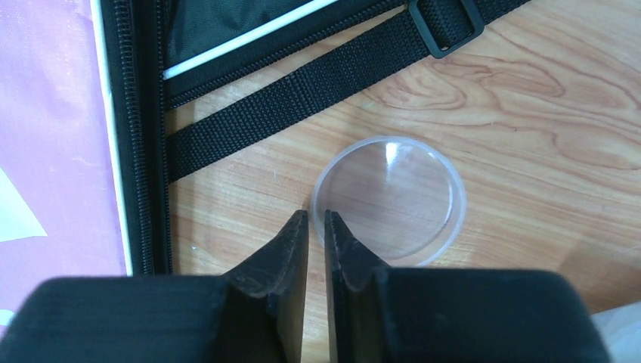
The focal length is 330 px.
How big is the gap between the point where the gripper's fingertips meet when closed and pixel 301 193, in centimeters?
1.2

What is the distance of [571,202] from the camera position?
5.58 inches

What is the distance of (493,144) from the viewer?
0.14m

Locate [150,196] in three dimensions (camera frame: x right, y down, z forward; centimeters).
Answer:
(-6.8, 0.7, 13.2)

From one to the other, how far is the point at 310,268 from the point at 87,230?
0.10 metres

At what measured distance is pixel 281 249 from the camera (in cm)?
9.8

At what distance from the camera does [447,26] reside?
0.379 feet

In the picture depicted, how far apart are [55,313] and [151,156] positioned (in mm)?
106

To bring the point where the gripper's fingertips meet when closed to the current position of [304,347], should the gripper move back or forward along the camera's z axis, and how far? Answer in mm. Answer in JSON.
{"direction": "forward", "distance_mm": 32}

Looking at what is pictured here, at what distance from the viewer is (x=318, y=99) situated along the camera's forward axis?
5.17 inches

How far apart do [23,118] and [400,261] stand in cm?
16.4

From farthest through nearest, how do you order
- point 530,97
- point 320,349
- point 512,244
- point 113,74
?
1. point 320,349
2. point 512,244
3. point 530,97
4. point 113,74

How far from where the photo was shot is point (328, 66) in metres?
0.13

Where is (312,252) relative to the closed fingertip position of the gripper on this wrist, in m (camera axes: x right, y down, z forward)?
(0.004, 0.018, 0.010)

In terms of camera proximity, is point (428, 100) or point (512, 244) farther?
point (512, 244)

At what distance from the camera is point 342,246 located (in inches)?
3.89

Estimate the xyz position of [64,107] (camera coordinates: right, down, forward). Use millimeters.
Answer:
(-89, -26, 113)

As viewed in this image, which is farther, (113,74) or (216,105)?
(216,105)

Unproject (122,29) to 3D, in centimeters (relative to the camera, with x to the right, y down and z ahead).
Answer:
(-6.3, -4.8, 10.3)

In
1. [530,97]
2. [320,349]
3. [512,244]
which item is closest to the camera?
[530,97]

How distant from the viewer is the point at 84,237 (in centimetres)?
13.8

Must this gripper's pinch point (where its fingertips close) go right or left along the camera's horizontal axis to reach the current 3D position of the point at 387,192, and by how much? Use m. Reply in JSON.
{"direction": "right", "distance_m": 0.037}

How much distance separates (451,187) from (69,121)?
0.502 feet

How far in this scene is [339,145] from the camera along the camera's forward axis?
13.9cm

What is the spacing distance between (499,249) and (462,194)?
35 mm

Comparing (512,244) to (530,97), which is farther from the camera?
(512,244)

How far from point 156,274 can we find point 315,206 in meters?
0.08
